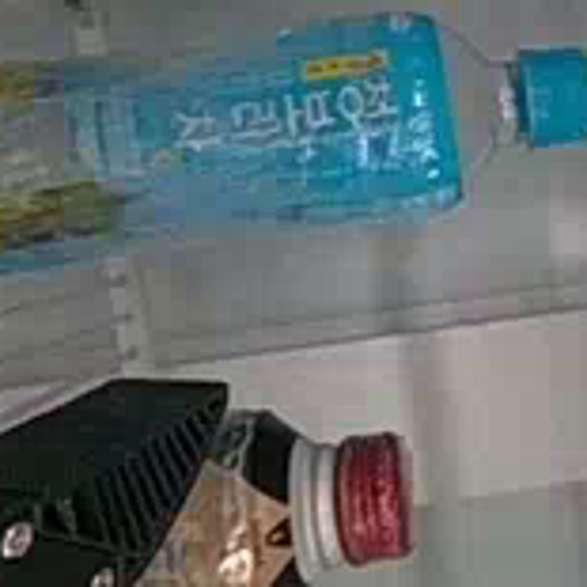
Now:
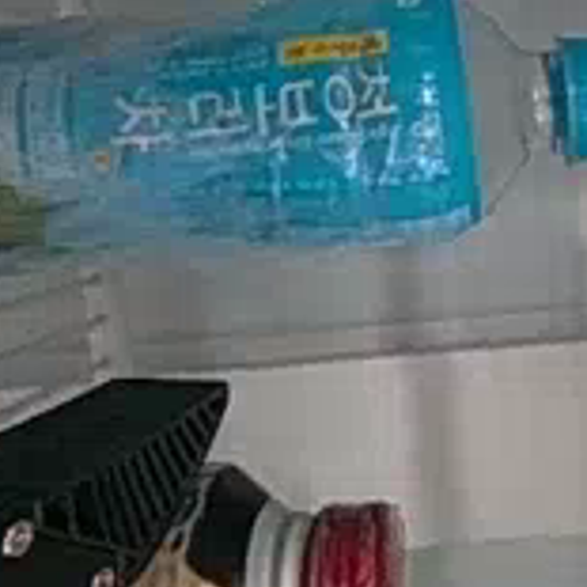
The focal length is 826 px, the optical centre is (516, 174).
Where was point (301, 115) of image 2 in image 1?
[322, 118]
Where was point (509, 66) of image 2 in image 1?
[480, 74]
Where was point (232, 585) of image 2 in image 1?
[279, 494]
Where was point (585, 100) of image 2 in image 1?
[540, 99]
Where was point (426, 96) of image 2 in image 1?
[417, 99]
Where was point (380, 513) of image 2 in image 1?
[393, 439]
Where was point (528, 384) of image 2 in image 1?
[506, 354]
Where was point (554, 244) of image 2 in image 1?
[523, 232]
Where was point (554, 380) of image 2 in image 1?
[529, 350]
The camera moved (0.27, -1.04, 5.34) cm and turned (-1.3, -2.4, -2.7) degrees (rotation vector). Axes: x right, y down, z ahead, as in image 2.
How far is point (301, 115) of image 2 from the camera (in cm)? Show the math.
Same point in image 1: (322, 118)
Lens distortion: small
With the camera's turn undone = (322, 118) rotated by (1.3, 2.4, 2.7) degrees = (361, 92)
Parallax in x = 361 − 301 = 60 px
Pixels from centre = 361 − 516 = -155 px
Depth = (focal length × move right − pixels from centre × move ahead) ÷ parallax = (826 × 0.27 − (-155) × 5.34) ÷ 60 = (223.02 − (-827.7)) ÷ 60 = 1050.72 ÷ 60 = 17.5 cm
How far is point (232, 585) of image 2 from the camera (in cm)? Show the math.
Same point in image 1: (279, 494)
Lens distortion: small
With the camera's turn undone = (279, 494) rotated by (1.3, 2.4, 2.7) degrees = (304, 459)
Parallax in y = 459 − 585 = -126 px
Pixels from centre = 459 − 174 = 285 px
Depth = (focal length × move down − pixels from centre × move ahead) ÷ parallax = (826 × (-1.04) − 285 × 5.34) ÷ (-126) = (-859.04 − 1521.9) ÷ (-126) = -2380.94 ÷ (-126) = 18.9 cm
